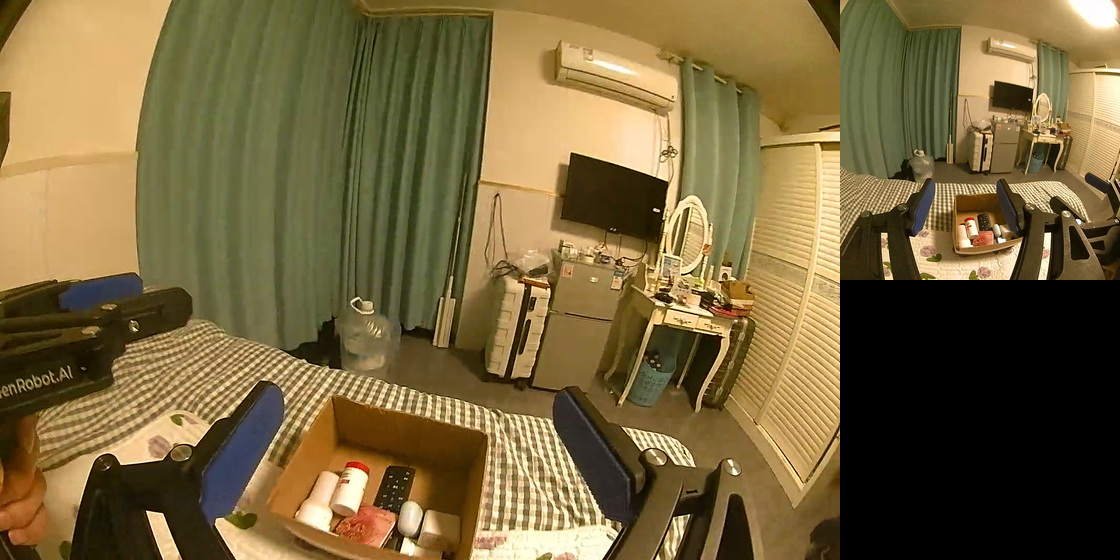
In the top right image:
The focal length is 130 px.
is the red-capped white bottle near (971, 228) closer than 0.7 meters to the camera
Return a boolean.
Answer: true
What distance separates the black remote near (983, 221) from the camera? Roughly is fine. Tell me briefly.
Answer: That's 0.4 meters.
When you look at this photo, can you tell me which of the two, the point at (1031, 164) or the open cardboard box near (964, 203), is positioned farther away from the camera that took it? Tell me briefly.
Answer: My answer is the point at (1031, 164).
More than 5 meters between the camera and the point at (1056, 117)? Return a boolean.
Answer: false
